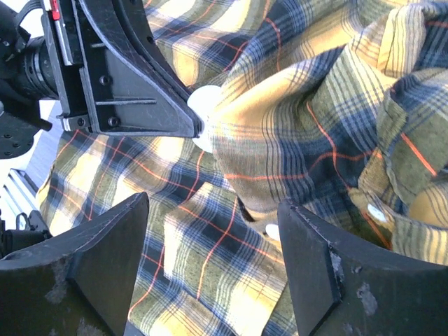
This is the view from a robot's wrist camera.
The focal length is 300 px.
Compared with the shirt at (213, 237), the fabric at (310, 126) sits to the right in the photo.
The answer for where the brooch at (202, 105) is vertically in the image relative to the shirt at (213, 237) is up.
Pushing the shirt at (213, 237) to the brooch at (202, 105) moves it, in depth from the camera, closer
